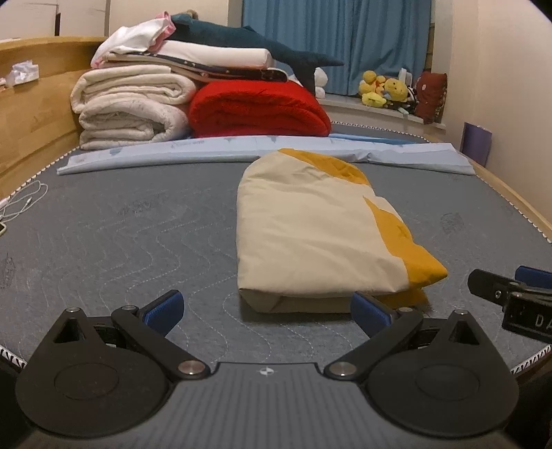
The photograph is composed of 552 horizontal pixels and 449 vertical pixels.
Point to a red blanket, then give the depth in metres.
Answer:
(259, 107), 0.901 metres

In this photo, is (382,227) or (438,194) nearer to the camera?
(382,227)

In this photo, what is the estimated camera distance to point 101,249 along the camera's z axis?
0.417 meters

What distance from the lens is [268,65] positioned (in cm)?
93.0

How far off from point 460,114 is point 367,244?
1.682 meters

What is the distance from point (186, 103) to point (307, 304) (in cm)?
98.4

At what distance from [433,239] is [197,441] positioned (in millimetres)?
587

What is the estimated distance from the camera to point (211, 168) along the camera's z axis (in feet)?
2.503

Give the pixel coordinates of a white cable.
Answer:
(24, 204)

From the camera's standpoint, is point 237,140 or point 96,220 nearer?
point 96,220

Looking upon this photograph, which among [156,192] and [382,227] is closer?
[382,227]

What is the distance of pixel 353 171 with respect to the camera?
0.521 metres

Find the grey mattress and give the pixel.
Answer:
(138, 235)

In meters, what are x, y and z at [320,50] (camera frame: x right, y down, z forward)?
(0.421, -1.517, 1.706)

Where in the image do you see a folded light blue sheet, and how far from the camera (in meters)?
(242,149), 0.853 meters

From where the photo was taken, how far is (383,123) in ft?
4.616

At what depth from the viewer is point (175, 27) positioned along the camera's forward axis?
2.728 feet

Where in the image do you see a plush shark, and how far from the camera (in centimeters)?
(248,38), 91.7 centimeters

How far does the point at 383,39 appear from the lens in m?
1.605

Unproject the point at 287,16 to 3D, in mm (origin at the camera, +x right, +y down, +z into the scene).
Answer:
(147, -1782, 1537)

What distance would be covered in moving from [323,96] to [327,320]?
1.442 m

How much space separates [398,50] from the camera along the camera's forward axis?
5.379 feet
